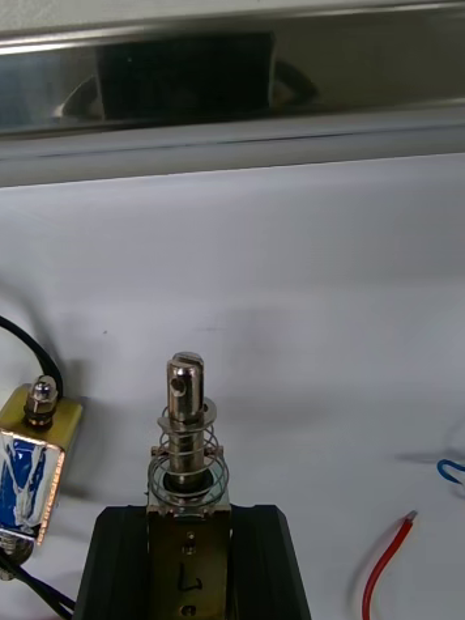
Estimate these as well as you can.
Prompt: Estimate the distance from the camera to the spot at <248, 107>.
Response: ~2.4 inches

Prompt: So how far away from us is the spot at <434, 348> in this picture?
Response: ~4.5 inches

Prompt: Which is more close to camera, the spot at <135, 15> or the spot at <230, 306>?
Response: The spot at <135, 15>

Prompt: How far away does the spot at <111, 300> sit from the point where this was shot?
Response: ~4.0 inches

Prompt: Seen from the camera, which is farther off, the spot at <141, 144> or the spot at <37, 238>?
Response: The spot at <37, 238>

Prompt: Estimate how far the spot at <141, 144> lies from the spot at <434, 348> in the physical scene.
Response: ~3.2 inches

